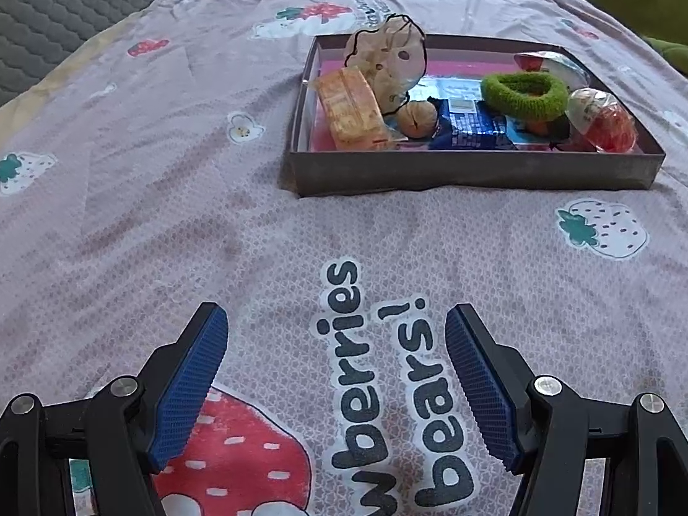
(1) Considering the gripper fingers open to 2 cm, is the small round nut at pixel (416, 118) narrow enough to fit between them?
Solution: nope
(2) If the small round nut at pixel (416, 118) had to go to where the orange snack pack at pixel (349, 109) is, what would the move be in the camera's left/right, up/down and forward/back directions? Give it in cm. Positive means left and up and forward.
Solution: [5.0, 0.3, -1.1]
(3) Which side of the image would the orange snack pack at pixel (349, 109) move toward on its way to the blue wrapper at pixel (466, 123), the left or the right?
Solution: right
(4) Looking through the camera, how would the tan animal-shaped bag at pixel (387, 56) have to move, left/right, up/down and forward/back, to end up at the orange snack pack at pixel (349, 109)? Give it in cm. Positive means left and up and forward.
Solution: [3.3, -5.8, -3.7]
